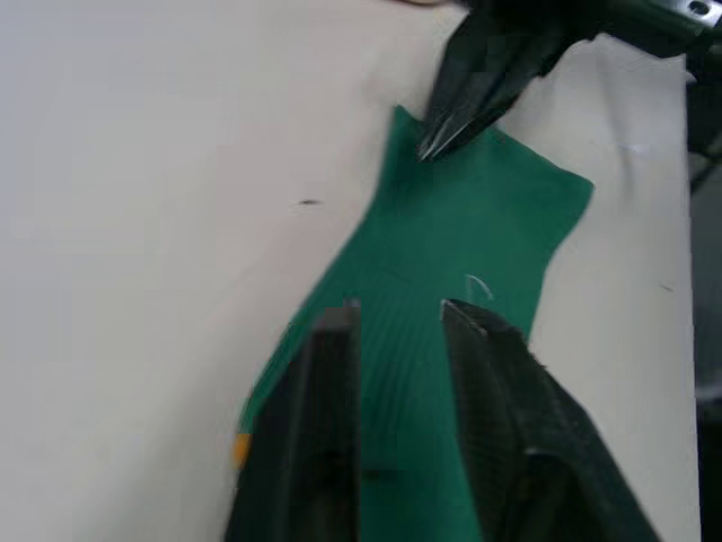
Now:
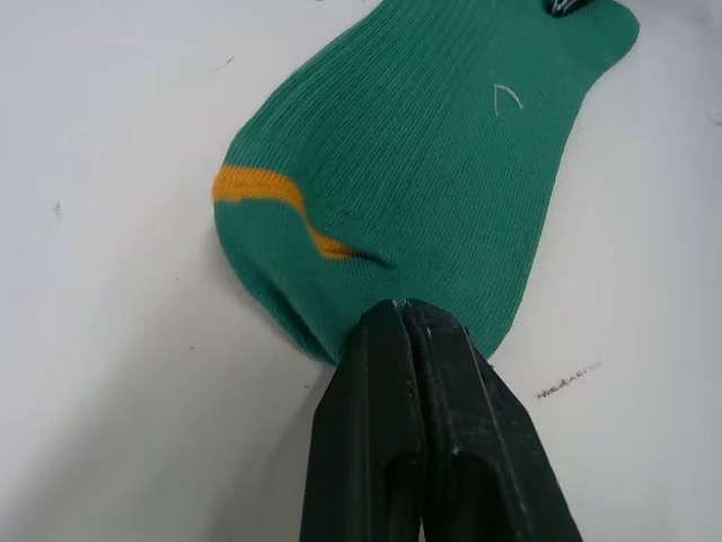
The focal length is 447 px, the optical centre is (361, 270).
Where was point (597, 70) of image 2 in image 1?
[554, 248]
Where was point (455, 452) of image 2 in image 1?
on the gripper
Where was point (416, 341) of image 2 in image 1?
on the gripper
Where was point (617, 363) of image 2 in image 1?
out of view
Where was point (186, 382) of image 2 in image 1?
out of view
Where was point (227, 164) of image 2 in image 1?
[241, 431]
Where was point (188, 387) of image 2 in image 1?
out of view
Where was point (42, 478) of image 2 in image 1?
out of view
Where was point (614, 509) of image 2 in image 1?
out of view
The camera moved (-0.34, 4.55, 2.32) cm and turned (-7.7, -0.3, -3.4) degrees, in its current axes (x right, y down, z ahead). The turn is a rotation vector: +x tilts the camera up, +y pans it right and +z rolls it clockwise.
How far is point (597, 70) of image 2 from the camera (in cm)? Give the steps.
Same point in image 1: (554, 248)
Lens distortion: small
Without the rotation = (554, 248) rotated by (7.7, 0.3, 3.4) degrees = (562, 199)
Disparity in y = 199 − 70 = 129 px
Pixels from centre = 199 − 270 = -71 px
Depth = (focal length × move down − pixels from centre × move ahead) / disparity = (447 × 4.55 − (-71) × 2.32) / 129 = (2033.85 − (-164.72)) / 129 = 2198.57 / 129 = 17.0 cm
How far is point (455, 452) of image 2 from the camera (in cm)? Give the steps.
Same point in image 1: it moves with the camera, so can't triangulate
Estimated depth ≈ 5.6 cm
